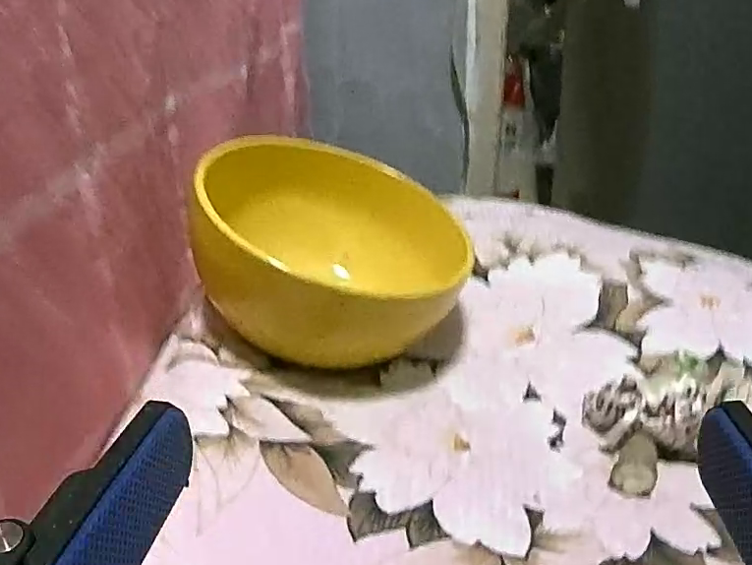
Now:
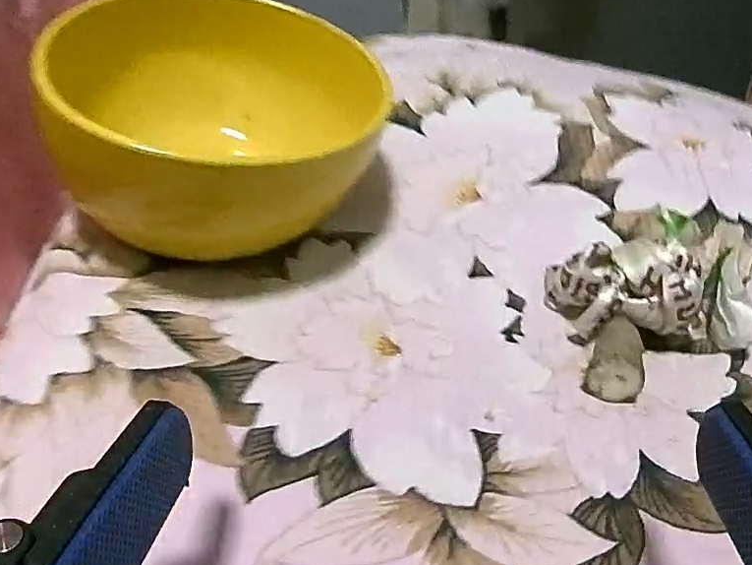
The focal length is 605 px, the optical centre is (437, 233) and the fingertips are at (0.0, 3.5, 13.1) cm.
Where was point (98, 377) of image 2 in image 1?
[233, 441]
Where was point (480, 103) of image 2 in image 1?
[536, 262]
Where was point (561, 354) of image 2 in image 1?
[593, 459]
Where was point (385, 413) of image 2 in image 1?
[458, 489]
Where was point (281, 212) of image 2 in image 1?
[380, 335]
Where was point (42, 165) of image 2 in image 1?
[173, 271]
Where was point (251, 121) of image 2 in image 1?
[353, 262]
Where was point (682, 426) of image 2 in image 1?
[685, 516]
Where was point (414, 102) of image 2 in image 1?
[483, 258]
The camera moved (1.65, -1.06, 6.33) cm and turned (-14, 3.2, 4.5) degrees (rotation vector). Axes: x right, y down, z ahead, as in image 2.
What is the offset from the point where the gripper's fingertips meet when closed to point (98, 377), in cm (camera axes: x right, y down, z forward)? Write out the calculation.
Same point in image 1: (233, 441)
Lens distortion: too large to triangulate
Depth ≈ 15.8 cm
Right of the camera ≈ -10.2 cm
Down from the camera ≈ 4.3 cm
From the fingertips = (right, down, depth) − fingertips = (-10.2, 4.3, 15.8) − (0.0, 3.5, 13.1) = (-10.2, 0.8, 2.7) cm
Would the fingertips close on that exact spot? no
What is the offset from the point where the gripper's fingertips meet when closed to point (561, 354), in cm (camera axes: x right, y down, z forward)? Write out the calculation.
Same point in image 1: (593, 459)
Lens distortion: too large to triangulate
Depth ≈ 20.6 cm
Right of the camera ≈ 4.4 cm
Down from the camera ≈ 4.2 cm
From the fingertips = (right, down, depth) − fingertips = (4.4, 4.2, 20.6) − (0.0, 3.5, 13.1) = (4.4, 0.7, 7.5) cm
Would the fingertips close on that exact spot? no
